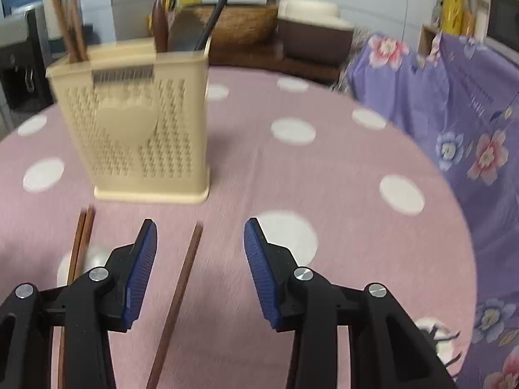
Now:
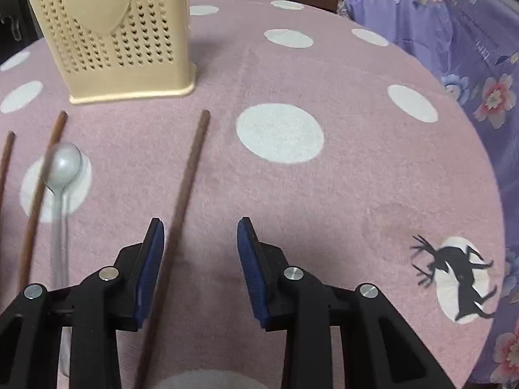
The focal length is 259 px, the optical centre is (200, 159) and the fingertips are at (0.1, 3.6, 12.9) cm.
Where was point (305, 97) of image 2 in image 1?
[305, 204]
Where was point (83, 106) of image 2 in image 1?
[108, 203]
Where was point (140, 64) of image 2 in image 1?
[163, 174]
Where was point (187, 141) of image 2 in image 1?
[203, 250]
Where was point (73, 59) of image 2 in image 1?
[100, 160]
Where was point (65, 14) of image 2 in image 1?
[94, 122]
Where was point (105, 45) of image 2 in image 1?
[131, 155]
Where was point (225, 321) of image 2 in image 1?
[226, 387]
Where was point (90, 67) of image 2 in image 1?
[116, 171]
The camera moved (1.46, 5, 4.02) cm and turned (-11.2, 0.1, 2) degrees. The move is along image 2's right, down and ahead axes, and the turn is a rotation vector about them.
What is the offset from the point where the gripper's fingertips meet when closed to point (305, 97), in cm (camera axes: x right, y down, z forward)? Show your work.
In image 1: (305, 204)
Lens distortion: too large to triangulate
Estimated depth ≈ 22.2 cm
Right of the camera ≈ 9.7 cm
Down from the camera ≈ -5.7 cm
Offset = (right, down, depth) - fingertips = (9.7, -5.7, 22.2) - (0.1, 3.6, 12.9) = (9.6, -9.3, 9.3) cm
Is that point where the fingertips would close? no
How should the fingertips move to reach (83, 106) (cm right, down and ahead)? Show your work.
In image 1: (108, 203)
Lens distortion: too large to triangulate
Estimated depth ≈ 23.8 cm
Right of the camera ≈ -11.8 cm
Down from the camera ≈ -5.3 cm
Offset = (right, down, depth) - fingertips = (-11.8, -5.3, 23.8) - (0.1, 3.6, 12.9) = (-11.9, -8.9, 10.9) cm
Is that point where the fingertips would close? no
